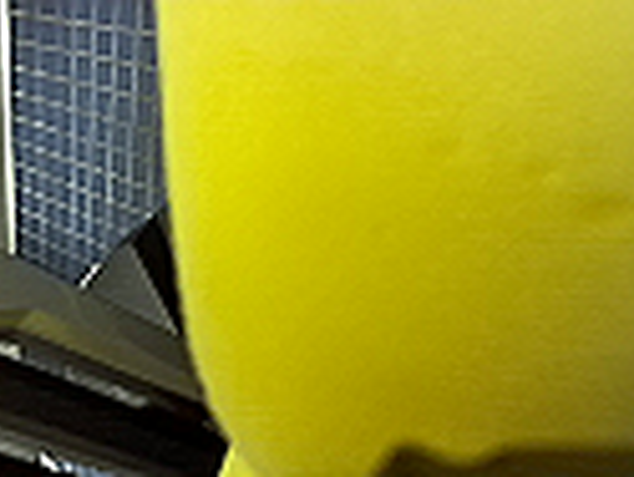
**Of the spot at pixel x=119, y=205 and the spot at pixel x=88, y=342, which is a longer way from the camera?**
The spot at pixel x=119, y=205 is deeper.

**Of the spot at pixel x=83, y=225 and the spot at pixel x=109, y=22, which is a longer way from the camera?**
The spot at pixel x=83, y=225 is deeper.

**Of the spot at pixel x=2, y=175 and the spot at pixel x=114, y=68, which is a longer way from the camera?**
The spot at pixel x=2, y=175 is deeper.

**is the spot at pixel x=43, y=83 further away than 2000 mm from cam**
nope

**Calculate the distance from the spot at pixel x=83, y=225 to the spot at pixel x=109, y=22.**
~410 mm

